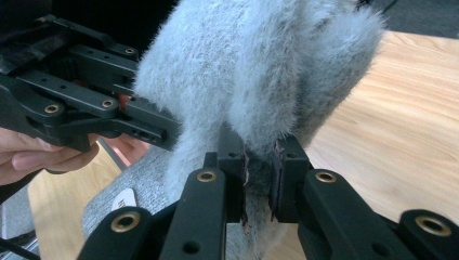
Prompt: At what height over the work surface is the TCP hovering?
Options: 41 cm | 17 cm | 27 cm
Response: 17 cm

